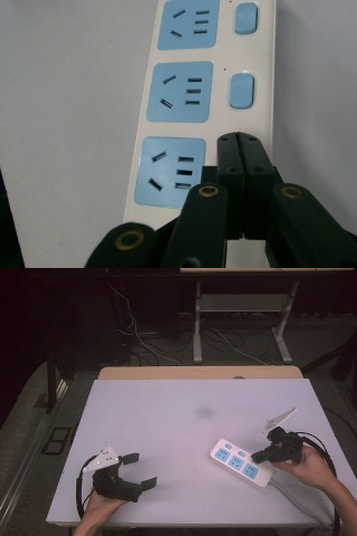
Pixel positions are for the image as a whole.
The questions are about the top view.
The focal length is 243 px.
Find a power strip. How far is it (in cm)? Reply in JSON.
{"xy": [182, 95], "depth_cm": 12.7}
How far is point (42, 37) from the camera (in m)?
0.20
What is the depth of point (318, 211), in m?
0.06
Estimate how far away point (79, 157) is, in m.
0.17
